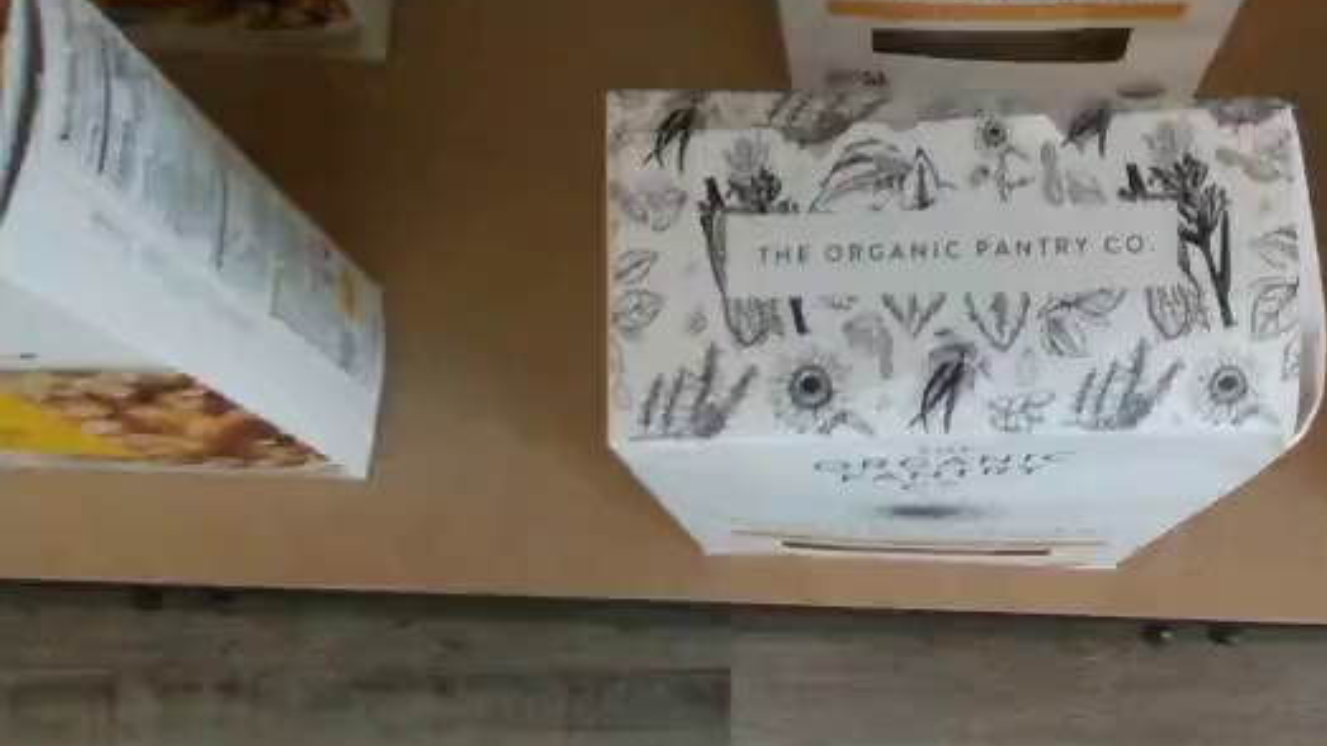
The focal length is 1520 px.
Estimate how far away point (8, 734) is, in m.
0.511
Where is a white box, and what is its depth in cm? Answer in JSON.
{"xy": [1000, 336], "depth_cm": 26.0}
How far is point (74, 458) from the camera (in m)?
0.417
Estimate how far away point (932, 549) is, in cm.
39.9
